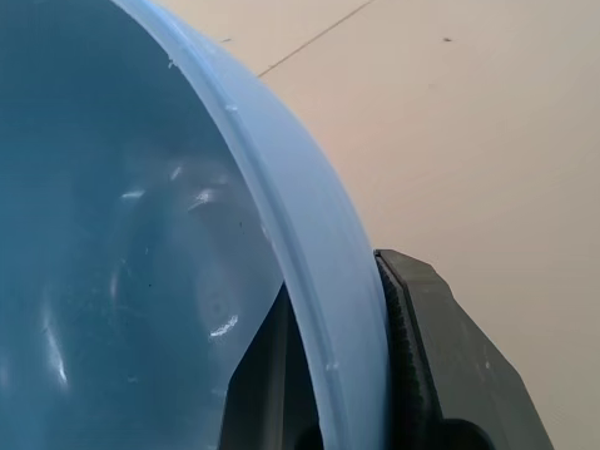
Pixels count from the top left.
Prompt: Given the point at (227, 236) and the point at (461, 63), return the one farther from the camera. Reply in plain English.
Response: Comparing how far the point at (227, 236) and the point at (461, 63) are from the camera, the farther is the point at (461, 63).

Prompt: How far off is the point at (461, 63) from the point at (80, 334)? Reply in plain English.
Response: The Euclidean distance from the point at (80, 334) to the point at (461, 63) measures 154 millimeters.

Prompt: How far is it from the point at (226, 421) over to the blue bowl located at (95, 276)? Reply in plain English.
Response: The segment joining the point at (226, 421) and the blue bowl located at (95, 276) has a length of 102 millimeters.

